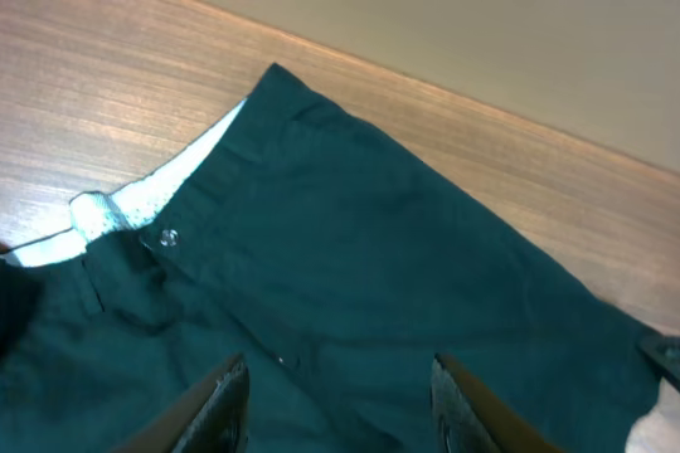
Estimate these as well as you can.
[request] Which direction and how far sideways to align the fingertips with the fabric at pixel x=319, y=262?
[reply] It comes to 0.022 m to the left.
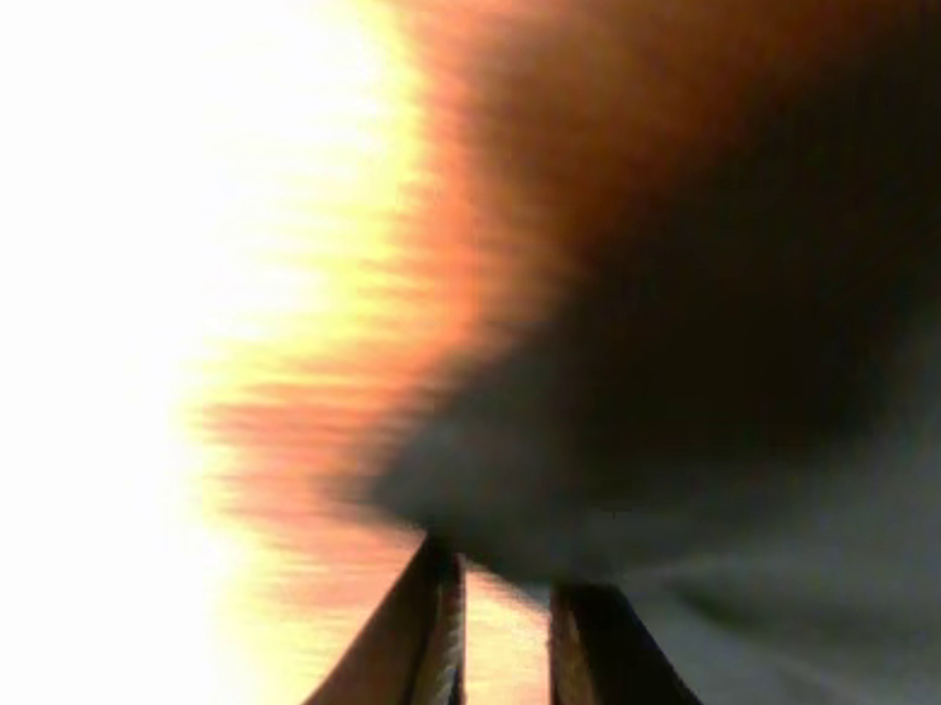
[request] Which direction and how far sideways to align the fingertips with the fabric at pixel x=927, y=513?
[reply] It comes to 0.061 m to the right.
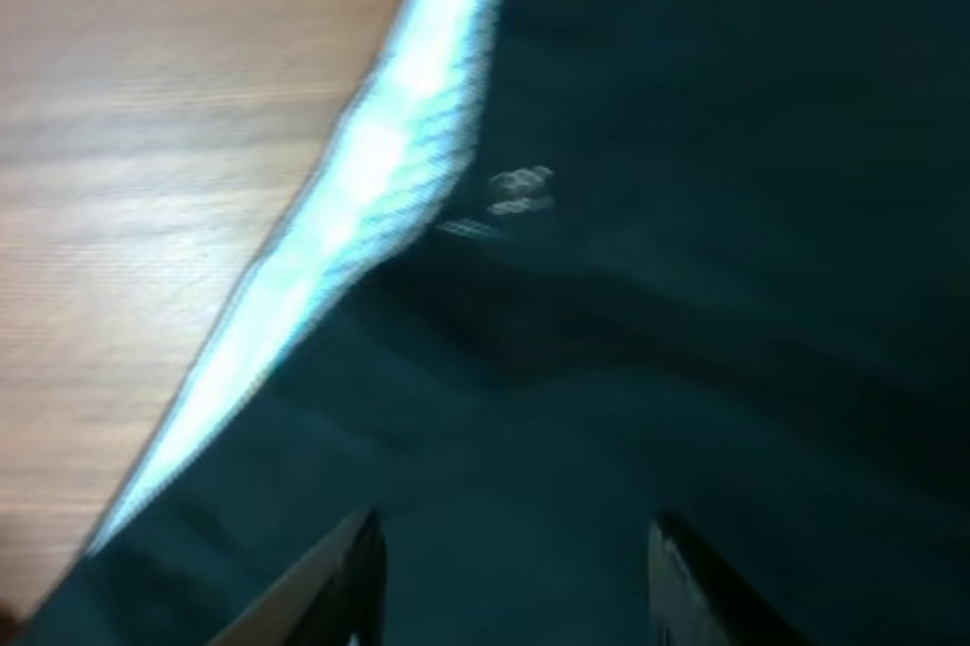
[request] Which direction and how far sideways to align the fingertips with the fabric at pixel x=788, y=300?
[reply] It comes to 0.089 m to the right.
